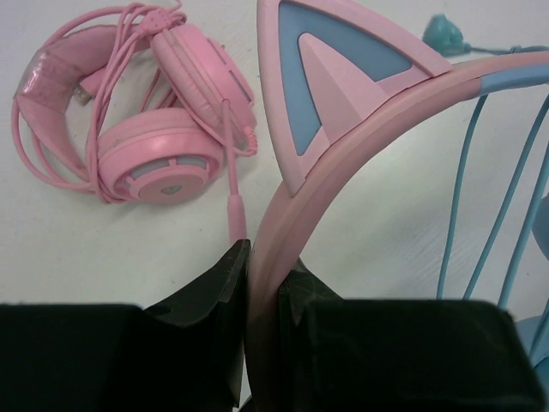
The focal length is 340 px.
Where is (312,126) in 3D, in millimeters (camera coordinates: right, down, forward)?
(9, -21, 86)

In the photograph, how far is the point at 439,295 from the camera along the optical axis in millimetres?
332

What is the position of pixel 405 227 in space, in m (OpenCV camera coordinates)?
(0.128, 0.017, 0.333)

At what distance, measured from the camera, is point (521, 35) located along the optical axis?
32.6 cm

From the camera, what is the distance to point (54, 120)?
1.016ft

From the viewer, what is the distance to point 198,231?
337 millimetres

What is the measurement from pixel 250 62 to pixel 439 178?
0.724 feet

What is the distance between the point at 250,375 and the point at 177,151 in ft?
0.605

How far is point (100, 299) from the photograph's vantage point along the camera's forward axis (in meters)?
0.341

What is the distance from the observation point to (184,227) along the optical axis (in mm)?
337

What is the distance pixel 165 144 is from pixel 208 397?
0.663ft

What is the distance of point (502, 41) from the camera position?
32.6cm

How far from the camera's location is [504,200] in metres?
0.330

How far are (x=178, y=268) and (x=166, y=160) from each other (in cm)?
13.2

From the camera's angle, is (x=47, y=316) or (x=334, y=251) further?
(x=334, y=251)

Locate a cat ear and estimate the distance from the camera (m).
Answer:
(331, 76), 0.083 m

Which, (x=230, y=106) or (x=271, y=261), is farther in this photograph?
(x=230, y=106)

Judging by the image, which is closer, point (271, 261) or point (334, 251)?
point (271, 261)
